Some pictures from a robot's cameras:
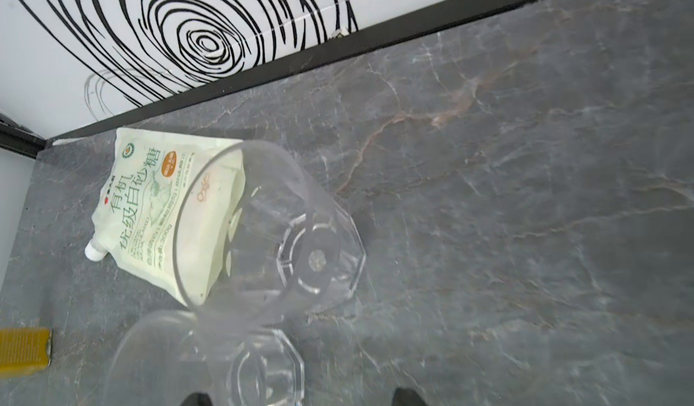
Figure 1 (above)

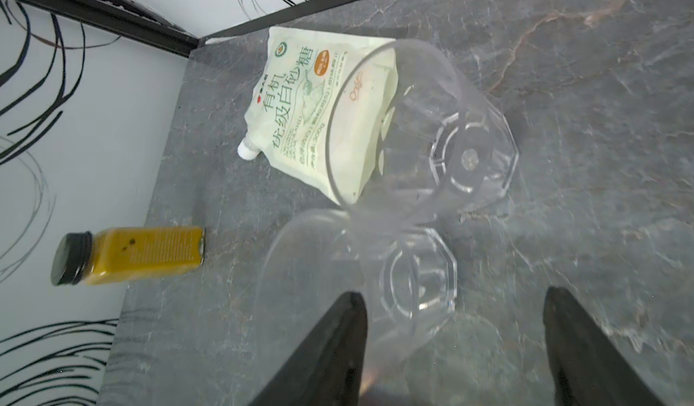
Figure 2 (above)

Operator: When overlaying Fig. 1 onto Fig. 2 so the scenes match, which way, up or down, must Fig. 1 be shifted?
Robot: up
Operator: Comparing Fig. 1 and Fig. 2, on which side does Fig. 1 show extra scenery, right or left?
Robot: right
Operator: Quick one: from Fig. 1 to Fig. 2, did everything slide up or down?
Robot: up
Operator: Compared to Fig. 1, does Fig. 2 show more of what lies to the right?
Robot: no
